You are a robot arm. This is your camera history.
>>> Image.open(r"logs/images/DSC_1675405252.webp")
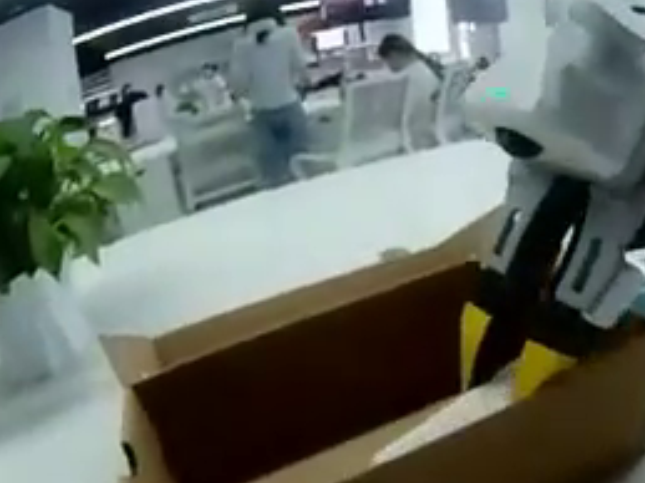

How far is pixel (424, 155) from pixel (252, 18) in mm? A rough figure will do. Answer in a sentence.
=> It comes to 2115mm.
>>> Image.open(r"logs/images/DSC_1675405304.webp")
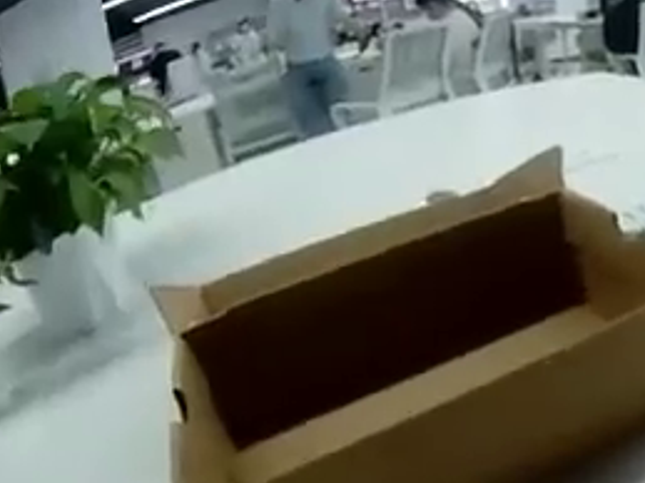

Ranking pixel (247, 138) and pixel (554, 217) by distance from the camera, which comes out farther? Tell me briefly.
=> Pixel (247, 138).
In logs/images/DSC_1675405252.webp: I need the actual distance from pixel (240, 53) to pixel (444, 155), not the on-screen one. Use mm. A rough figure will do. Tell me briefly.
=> Around 2098mm.
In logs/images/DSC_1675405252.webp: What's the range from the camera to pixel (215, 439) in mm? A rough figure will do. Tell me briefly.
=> 333mm, roughly.
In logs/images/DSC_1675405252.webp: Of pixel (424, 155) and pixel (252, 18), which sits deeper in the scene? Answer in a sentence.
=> Pixel (252, 18) is farther.
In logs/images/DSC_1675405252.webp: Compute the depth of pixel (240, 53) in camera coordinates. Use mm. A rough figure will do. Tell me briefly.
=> Close to 2892mm.
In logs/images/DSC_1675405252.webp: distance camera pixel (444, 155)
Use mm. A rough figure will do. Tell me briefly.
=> Looks like 1152mm.
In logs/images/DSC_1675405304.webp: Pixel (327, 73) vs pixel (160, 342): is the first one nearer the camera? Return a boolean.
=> false
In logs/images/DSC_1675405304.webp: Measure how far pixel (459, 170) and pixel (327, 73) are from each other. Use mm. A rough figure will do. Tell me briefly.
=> Close to 2377mm.
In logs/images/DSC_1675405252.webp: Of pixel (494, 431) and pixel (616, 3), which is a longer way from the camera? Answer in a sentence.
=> Pixel (494, 431), it's more distant.
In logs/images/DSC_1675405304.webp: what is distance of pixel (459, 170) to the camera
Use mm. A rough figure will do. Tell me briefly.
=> 717mm, roughly.
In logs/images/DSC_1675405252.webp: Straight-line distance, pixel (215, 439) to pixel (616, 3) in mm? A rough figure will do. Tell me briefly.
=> About 333mm, straight-line.
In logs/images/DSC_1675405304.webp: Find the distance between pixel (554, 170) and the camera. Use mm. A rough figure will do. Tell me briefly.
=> About 370mm from the camera.
